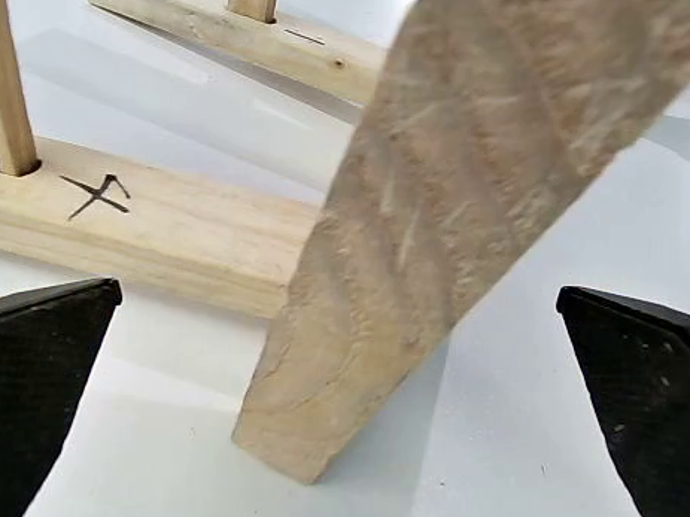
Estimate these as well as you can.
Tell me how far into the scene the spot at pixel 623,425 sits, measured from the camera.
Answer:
Estimated at 7.6 centimeters.
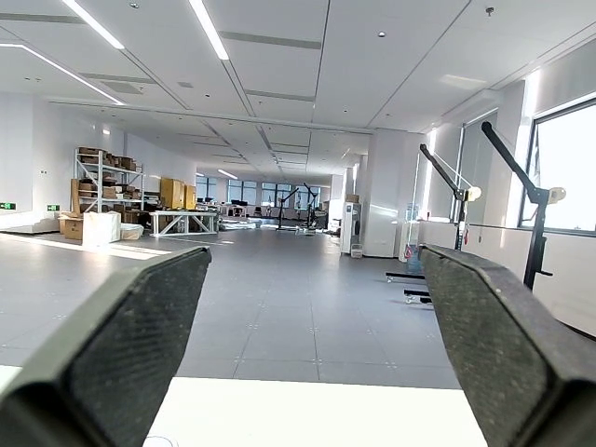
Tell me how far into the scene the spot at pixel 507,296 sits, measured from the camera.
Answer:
Estimated at 6.1 centimeters.
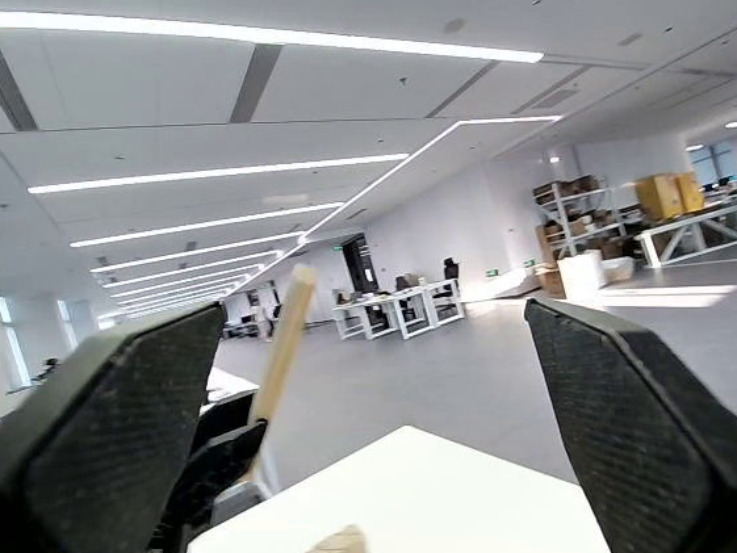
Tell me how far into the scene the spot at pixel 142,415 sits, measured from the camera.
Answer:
Estimated at 6.9 centimeters.
